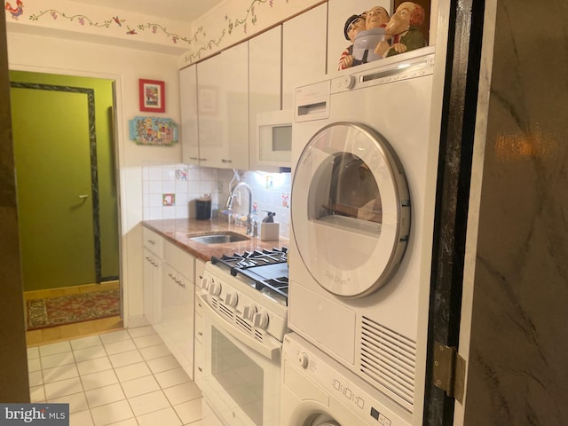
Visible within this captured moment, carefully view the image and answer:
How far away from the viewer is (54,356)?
296cm

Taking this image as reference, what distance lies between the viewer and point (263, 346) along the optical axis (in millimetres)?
1529

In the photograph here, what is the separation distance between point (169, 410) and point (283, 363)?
131 centimetres

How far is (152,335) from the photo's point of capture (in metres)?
3.38

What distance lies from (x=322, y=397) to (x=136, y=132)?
2721mm

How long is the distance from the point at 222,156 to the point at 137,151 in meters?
1.01

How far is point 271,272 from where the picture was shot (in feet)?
6.05

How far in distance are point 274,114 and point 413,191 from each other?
112 centimetres

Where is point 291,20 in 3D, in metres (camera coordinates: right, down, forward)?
(0.04, -0.93, 1.97)

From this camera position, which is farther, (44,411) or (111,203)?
(111,203)

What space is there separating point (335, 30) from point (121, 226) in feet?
8.01

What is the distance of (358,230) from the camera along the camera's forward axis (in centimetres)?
110

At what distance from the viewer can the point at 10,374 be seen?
49cm

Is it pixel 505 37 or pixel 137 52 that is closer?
pixel 505 37

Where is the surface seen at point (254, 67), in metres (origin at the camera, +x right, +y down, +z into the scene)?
(-0.17, -0.81, 2.28)

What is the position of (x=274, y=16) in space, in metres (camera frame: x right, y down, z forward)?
(-0.05, -1.05, 2.19)

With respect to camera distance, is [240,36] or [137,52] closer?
[240,36]

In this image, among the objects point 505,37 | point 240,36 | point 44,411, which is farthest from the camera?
point 240,36

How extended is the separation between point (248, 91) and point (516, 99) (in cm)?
185

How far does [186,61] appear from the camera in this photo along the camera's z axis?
129 inches

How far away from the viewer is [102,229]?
443cm

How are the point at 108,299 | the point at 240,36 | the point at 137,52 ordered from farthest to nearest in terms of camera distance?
the point at 108,299, the point at 137,52, the point at 240,36

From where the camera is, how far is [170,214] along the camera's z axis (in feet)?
11.5
